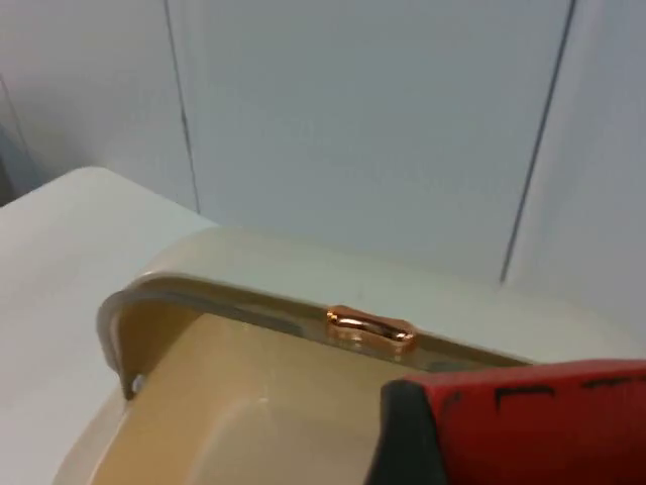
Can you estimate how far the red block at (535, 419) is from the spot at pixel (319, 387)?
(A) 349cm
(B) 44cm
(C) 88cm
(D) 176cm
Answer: (B) 44cm
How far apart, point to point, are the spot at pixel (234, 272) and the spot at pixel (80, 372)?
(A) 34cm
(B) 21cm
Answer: (A) 34cm
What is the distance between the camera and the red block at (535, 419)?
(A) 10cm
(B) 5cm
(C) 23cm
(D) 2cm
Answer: (A) 10cm
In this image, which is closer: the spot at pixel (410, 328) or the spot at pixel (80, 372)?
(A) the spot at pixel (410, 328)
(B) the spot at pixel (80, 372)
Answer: (A) the spot at pixel (410, 328)
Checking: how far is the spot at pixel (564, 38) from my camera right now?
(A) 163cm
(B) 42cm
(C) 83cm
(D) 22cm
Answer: (B) 42cm
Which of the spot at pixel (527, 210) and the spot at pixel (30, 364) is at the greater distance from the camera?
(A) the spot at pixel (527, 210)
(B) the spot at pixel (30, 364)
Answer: (B) the spot at pixel (30, 364)
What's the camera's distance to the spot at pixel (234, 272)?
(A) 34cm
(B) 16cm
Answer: (A) 34cm
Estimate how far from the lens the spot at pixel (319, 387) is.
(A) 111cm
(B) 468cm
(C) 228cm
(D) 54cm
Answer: (D) 54cm
